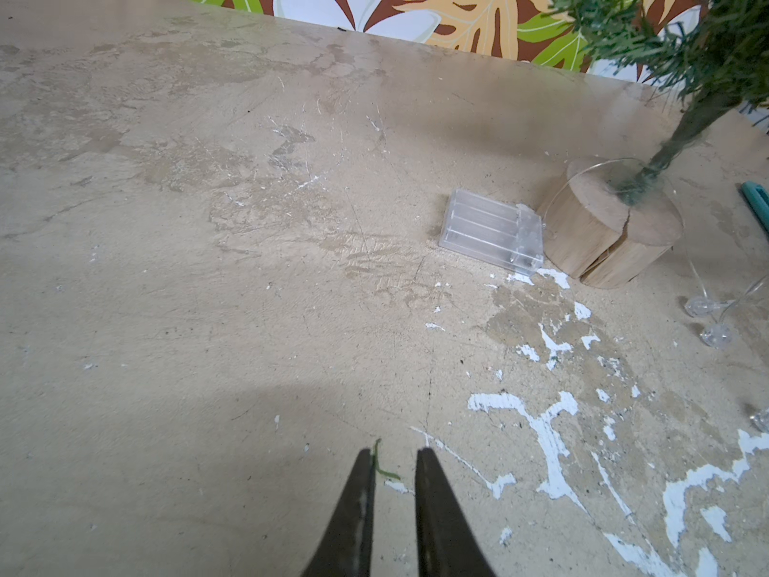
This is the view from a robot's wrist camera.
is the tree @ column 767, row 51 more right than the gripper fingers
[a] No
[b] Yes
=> b
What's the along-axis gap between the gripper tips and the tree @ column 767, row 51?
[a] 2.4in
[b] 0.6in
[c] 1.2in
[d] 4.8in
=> d
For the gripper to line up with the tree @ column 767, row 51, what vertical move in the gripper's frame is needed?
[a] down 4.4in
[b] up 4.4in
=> b
